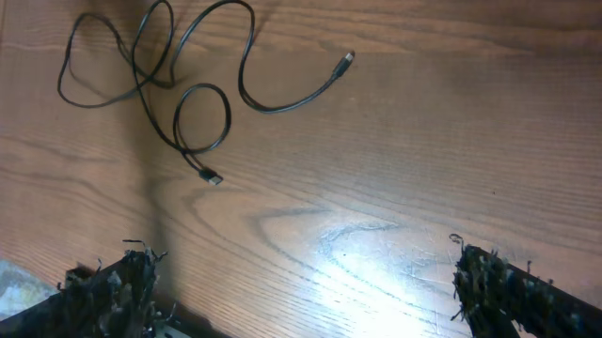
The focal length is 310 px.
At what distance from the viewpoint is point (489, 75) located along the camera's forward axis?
28.8 centimetres

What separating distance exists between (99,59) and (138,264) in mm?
578

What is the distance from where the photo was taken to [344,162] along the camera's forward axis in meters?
0.345

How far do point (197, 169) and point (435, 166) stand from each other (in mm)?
308

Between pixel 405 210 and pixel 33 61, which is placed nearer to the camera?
pixel 405 210

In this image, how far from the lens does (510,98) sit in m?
0.280

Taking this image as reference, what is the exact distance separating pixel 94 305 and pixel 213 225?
36.7cm

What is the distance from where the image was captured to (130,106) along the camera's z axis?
0.493m

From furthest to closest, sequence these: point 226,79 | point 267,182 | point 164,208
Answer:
point 164,208
point 226,79
point 267,182

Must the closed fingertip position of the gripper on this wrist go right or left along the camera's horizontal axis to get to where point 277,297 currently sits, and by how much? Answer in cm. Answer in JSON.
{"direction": "left", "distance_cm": 2.5}

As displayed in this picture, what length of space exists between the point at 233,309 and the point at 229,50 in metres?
0.350

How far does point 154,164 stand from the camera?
1.538ft

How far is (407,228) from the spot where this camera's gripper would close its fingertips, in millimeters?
252

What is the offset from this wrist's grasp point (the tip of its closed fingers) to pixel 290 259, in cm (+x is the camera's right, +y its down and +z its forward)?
(-0.9, 7.8, 27.8)

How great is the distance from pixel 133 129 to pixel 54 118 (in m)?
0.226

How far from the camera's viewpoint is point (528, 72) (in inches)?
10.83

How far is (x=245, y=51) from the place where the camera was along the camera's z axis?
1.309 feet

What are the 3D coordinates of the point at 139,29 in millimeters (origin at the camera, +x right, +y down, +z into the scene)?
(-253, -221, 484)

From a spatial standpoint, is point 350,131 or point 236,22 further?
point 236,22

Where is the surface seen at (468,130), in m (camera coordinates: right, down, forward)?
(0.166, -0.036, 0.294)

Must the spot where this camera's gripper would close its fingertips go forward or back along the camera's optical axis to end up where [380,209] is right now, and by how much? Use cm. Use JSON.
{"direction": "forward", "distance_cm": 23.4}

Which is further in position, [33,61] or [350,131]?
[33,61]

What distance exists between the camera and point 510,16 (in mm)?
281

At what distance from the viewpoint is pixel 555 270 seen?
0.266 meters

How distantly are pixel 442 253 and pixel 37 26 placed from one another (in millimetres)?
821

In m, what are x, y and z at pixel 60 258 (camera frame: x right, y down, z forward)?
(-0.449, 0.173, 0.571)

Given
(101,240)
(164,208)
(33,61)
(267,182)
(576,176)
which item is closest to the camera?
(576,176)
